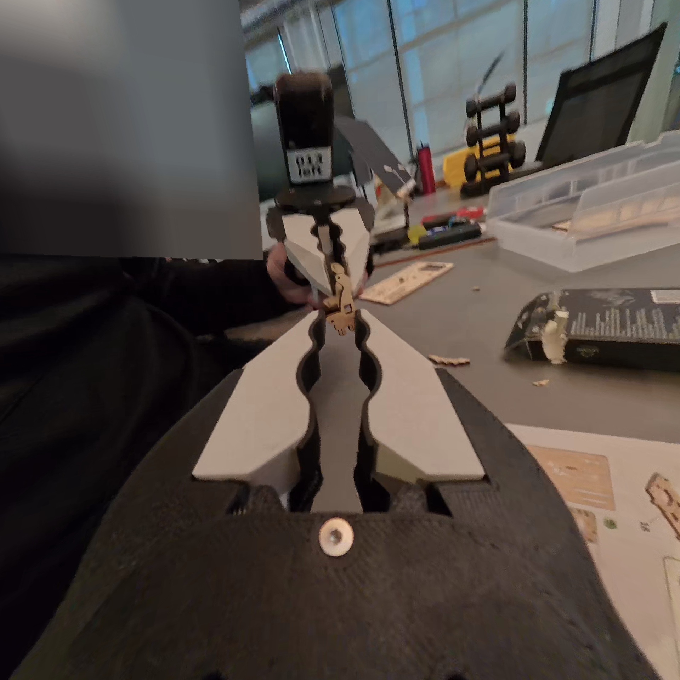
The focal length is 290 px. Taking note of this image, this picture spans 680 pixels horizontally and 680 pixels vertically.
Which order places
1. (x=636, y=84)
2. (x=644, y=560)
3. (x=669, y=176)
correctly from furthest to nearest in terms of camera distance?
(x=636, y=84) > (x=669, y=176) > (x=644, y=560)

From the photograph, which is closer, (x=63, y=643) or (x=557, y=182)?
(x=63, y=643)

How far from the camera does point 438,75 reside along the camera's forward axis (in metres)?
3.896

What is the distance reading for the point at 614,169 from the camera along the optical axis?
19.15 inches

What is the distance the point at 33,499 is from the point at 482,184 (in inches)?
48.47

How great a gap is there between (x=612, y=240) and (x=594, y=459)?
0.356m

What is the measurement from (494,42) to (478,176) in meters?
4.375

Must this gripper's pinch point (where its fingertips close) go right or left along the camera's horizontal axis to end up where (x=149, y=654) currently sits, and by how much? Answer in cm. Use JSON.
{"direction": "left", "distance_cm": 2.6}

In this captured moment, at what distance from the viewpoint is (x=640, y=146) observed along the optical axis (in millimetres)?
473

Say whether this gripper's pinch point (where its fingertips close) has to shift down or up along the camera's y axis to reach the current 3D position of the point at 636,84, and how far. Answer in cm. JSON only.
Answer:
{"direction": "up", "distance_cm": 90.2}

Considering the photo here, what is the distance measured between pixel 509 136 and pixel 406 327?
108.3cm

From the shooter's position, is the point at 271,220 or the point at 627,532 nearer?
the point at 627,532

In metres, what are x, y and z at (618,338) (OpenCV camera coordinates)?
(0.210, -0.001, 0.215)

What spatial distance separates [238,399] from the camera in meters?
0.082

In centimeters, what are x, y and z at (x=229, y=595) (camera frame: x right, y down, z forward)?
(-1.7, 3.8, 4.3)

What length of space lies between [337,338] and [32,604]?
337mm

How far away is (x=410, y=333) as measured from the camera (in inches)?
14.32

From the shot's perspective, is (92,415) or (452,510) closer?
(452,510)

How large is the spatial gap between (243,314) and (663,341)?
1.278ft

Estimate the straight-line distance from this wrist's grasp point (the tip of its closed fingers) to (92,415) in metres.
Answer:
0.184

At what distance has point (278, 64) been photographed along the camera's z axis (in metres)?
4.002

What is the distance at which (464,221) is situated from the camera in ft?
2.233

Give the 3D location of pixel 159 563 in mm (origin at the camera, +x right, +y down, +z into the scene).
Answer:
(-29, 36, 46)

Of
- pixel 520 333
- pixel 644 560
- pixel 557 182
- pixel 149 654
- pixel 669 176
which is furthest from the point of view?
pixel 557 182

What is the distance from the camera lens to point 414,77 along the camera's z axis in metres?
3.943

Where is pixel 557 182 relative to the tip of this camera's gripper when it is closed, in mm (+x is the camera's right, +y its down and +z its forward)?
(377, -257, 342)

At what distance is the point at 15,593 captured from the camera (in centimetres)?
15.2
